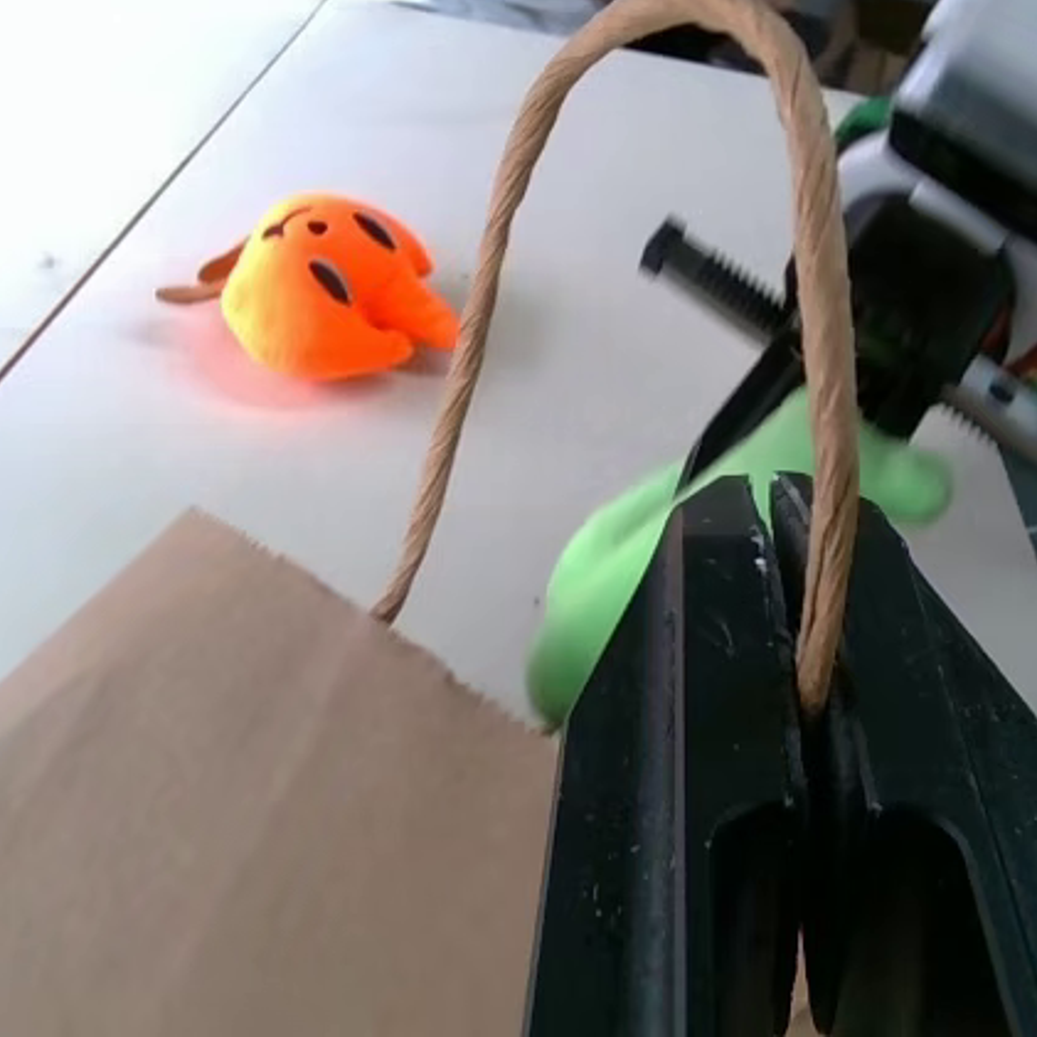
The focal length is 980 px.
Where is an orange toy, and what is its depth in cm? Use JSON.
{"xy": [326, 299], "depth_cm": 35.8}
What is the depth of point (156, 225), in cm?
43.1
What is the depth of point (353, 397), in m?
0.370
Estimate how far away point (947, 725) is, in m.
0.061
